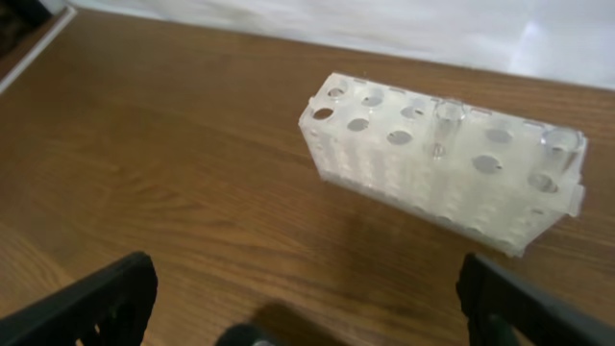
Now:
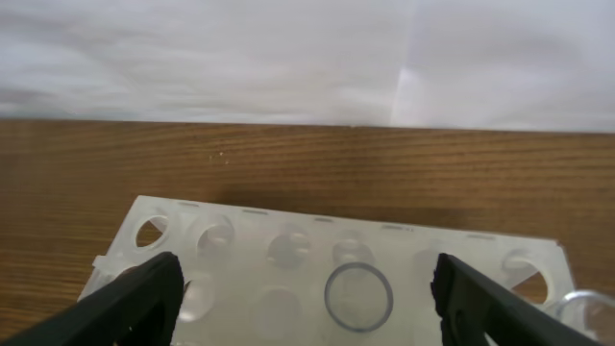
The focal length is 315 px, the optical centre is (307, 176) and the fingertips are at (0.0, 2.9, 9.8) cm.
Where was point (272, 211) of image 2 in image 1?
[407, 91]
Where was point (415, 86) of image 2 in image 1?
[536, 40]
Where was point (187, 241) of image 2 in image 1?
[356, 99]
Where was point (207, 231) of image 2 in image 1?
[367, 97]
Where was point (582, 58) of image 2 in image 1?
out of view
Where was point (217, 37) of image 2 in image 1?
out of view
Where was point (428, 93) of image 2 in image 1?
[547, 48]
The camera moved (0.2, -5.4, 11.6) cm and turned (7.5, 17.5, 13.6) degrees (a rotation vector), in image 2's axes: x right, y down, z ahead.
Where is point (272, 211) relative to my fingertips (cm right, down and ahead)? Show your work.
Match in image 1: (407, 91)
Lens distortion: small
With the camera's turn undone = (407, 91) rotated by (-7.5, -17.5, -13.6) degrees = (291, 128)
Shift in y = 128 − 211 = -83 px
Pixels from centre = 128 − 176 = -48 px
Depth = (focal length × move down − pixels from centre × move ahead) ÷ shift = (315 × (-5.4) − (-48) × 11.6) ÷ (-83) = (-1701 − (-556.8)) ÷ (-83) = -1144.2 ÷ (-83) = 13.8 cm
Right of the camera = (x − centre x) × depth ÷ focal length = (272 − 307) × 13.8 ÷ 315 = -1.5 cm
Down from the camera = (y − centre y) × depth ÷ focal length = (211 − 176) × 13.8 ÷ 315 = 1.5 cm
From the fingertips = (right, down, depth) − fingertips = (-1.5, 1.5, 13.8) − (0.0, 2.9, 9.8) = (-1.5, -1.4, 4.0) cm
Between the fingers? no
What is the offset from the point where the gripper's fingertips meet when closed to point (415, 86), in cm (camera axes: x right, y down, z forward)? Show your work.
Match in image 1: (536, 40)
Lens distortion: small
With the camera's turn undone = (536, 40) rotated by (-7.5, -17.5, -13.6) degrees = (381, 70)
Shift in x = 381 − 415 = -34 px
Pixels from centre = 381 − 307 = 74 px
Depth = (focal length × move right − pixels from centre × move ahead) ÷ shift = (315 × 0.2 − 74 × 11.6) ÷ (-34) = (63 − 858.4) ÷ (-34) = -795.4 ÷ (-34) = 23.4 cm
Right of the camera = (x − centre x) × depth ÷ focal length = (415 − 307) × 23.4 ÷ 315 = 8.0 cm
Down from the camera = (y − centre y) × depth ÷ focal length = (86 − 176) × 23.4 ÷ 315 = -6.7 cm
From the fingertips = (right, down, depth) − fingertips = (8.0, -6.7, 23.4) − (0.0, 2.9, 9.8) = (8.0, -9.6, 13.6) cm
Between the fingers? no
